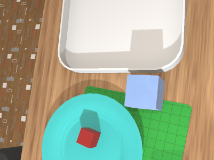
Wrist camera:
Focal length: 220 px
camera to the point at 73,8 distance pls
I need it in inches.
Looks like 19.2 inches.
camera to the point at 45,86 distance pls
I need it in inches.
Looks like 19.1 inches.
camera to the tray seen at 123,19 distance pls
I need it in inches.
Looks like 17.0 inches.
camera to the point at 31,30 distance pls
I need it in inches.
Looks like 62.6 inches.
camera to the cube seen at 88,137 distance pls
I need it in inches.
Looks like 15.2 inches.
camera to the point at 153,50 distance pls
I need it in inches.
Looks like 15.6 inches.
